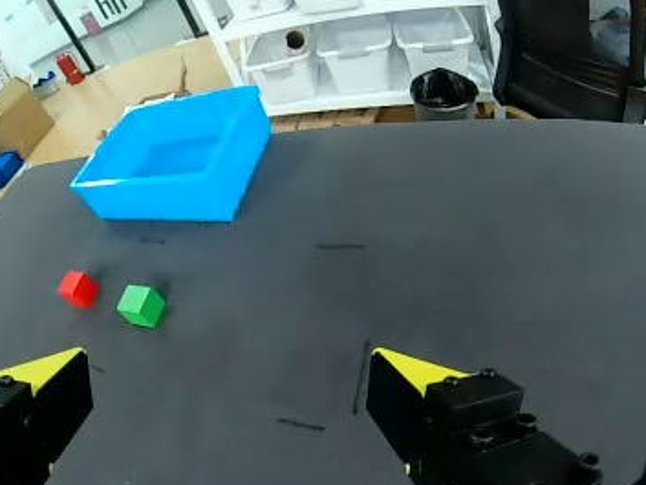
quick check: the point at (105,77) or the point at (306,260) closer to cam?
point at (306,260)
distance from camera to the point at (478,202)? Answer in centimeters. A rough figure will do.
34
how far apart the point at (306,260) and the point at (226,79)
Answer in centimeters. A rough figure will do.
214
